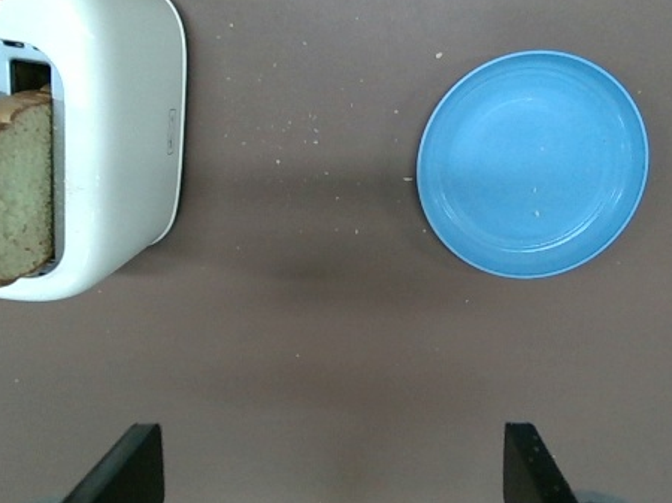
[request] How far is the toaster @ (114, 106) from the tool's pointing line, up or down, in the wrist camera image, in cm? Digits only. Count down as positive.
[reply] -11.4
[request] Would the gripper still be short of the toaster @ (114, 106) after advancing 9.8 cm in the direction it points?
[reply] yes
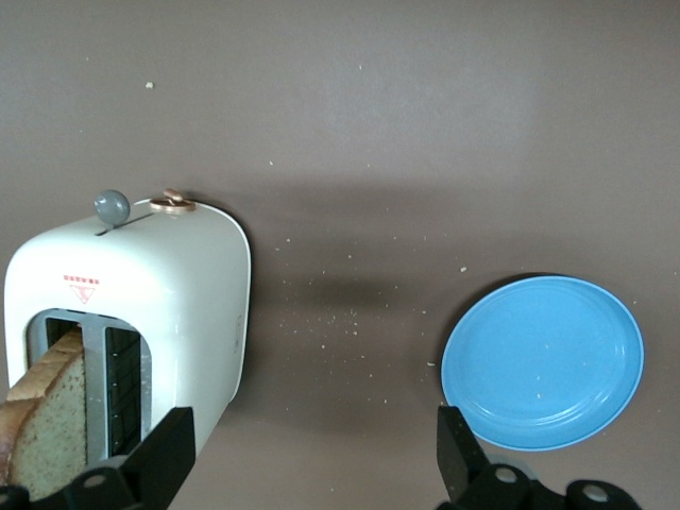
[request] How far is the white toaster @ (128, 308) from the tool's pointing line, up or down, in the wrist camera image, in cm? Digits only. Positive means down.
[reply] -2.1
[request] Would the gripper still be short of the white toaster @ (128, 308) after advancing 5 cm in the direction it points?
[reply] yes
